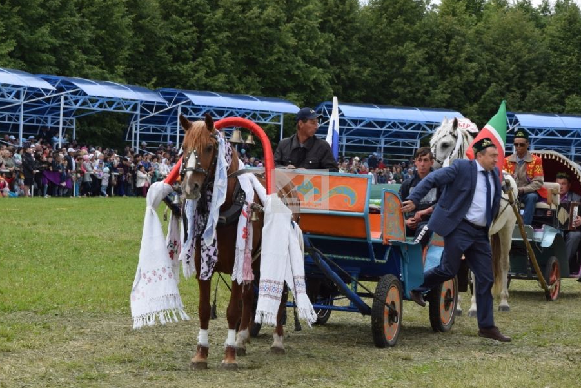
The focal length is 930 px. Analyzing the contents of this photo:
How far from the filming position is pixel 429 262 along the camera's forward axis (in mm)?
10089

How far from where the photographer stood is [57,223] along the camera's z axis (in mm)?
20633

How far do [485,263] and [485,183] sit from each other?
81 cm

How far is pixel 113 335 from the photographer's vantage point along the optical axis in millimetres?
8787

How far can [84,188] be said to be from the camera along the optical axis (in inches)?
1335

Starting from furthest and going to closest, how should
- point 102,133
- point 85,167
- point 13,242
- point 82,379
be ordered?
point 102,133 → point 85,167 → point 13,242 → point 82,379

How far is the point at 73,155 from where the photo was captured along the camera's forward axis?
3261cm

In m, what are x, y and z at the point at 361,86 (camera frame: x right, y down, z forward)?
(4.90, -7.39, 64.18)

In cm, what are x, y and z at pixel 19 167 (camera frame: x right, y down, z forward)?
(-887, -86, 3051)

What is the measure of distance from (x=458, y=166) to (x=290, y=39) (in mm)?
47625

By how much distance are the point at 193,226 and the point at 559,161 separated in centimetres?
861

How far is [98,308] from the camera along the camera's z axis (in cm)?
1028

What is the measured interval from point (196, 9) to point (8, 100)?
22337 millimetres

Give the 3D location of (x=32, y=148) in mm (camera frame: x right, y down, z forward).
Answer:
(-8489, -1507, 30723)

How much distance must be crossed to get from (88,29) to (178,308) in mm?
41841

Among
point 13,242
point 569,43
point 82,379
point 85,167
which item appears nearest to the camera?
point 82,379

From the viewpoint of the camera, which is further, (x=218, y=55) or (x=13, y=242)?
(x=218, y=55)

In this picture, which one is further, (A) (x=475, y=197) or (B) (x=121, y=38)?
(B) (x=121, y=38)

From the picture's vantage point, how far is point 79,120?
152 ft

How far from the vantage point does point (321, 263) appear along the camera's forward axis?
27.8 ft

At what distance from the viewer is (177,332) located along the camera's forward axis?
9219 millimetres

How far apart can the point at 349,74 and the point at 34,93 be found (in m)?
29.9

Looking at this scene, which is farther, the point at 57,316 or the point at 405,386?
the point at 57,316
